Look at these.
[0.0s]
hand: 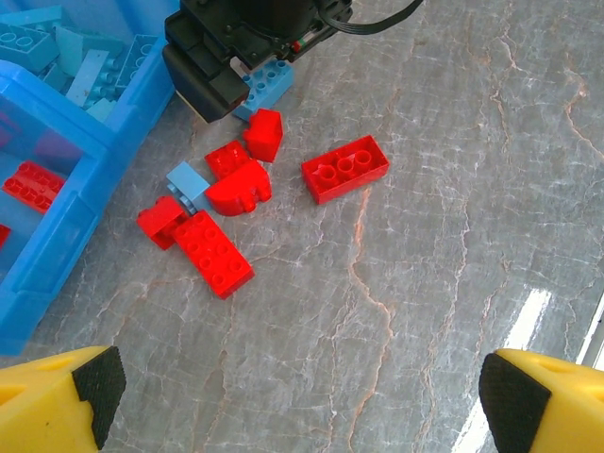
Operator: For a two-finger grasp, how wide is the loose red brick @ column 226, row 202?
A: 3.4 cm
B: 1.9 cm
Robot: A
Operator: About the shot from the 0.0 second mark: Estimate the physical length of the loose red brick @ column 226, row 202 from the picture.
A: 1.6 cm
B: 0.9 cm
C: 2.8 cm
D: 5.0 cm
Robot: D
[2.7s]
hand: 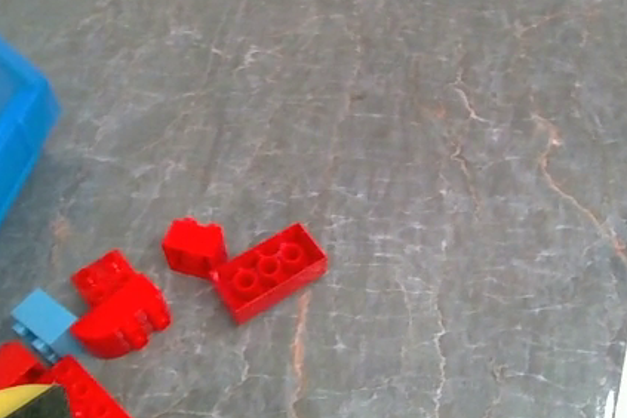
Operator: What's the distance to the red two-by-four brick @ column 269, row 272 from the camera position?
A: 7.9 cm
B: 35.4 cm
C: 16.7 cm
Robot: B
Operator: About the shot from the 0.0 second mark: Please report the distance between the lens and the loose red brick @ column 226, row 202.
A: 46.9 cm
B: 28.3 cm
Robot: B
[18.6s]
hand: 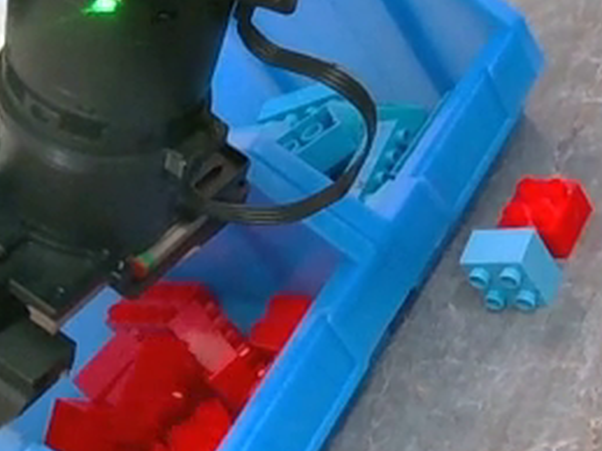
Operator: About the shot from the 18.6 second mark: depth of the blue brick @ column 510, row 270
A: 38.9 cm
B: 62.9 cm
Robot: A
